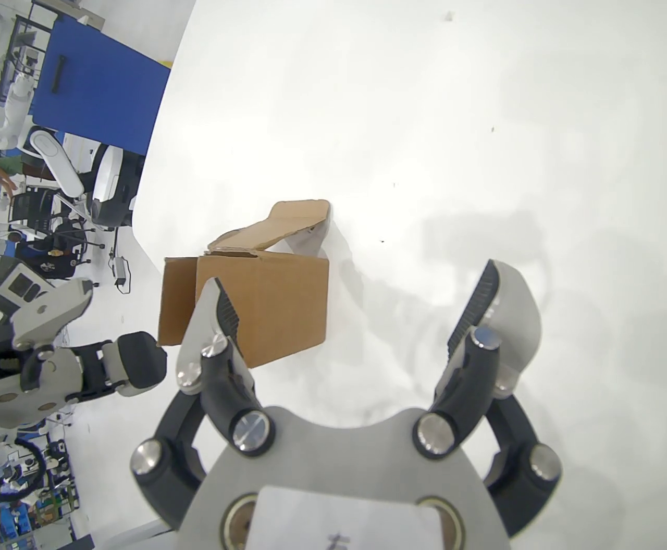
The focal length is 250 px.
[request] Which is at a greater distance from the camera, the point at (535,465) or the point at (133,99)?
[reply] the point at (133,99)
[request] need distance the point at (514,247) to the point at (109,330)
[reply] 3.683m
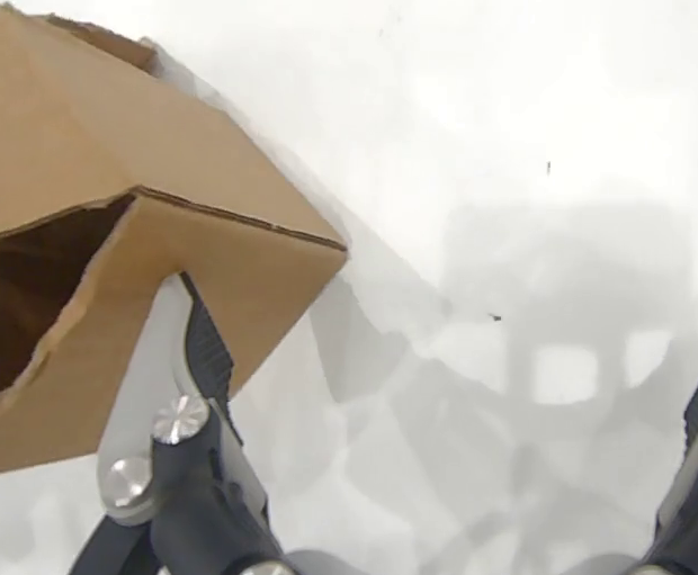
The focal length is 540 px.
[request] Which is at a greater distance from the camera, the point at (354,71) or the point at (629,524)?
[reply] the point at (354,71)
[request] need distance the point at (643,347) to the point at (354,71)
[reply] 0.131m
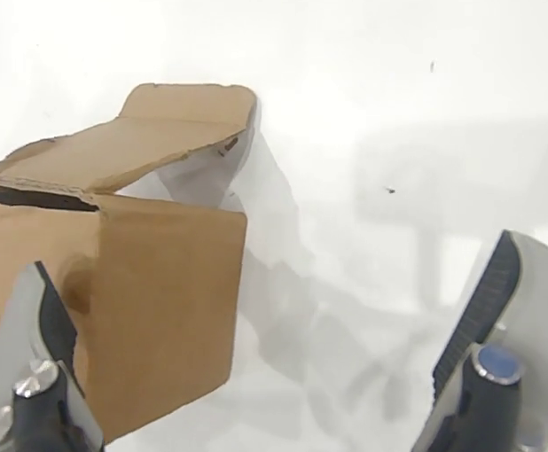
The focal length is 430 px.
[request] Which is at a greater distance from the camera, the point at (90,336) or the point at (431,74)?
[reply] the point at (431,74)
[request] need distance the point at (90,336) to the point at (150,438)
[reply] 0.123m
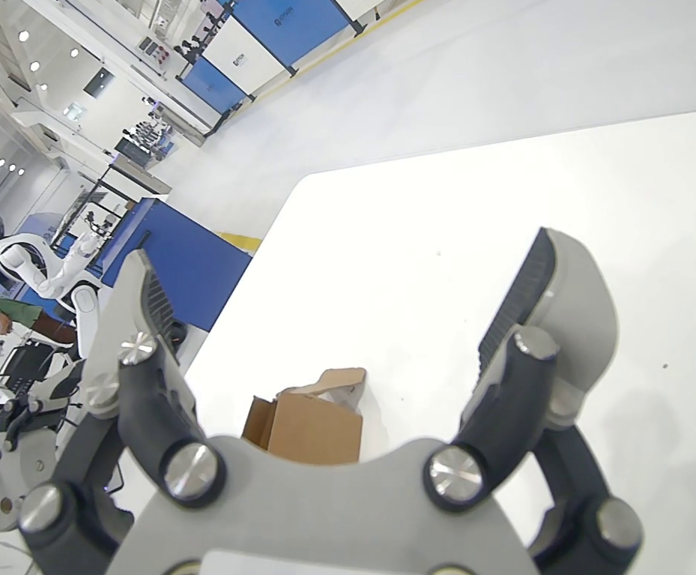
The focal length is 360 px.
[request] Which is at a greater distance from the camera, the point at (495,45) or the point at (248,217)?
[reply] the point at (248,217)
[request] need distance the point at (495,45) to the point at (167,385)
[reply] 2.329m
